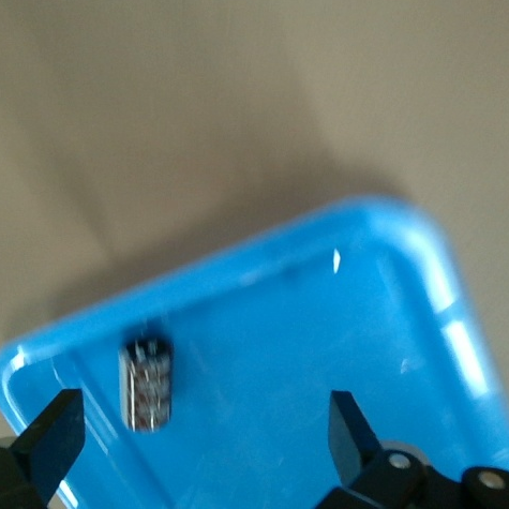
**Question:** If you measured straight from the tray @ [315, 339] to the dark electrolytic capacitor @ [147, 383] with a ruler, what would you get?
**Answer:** 9.7 cm

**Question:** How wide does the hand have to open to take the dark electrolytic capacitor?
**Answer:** 3.0 cm

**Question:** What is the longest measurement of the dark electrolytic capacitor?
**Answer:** 5.7 cm

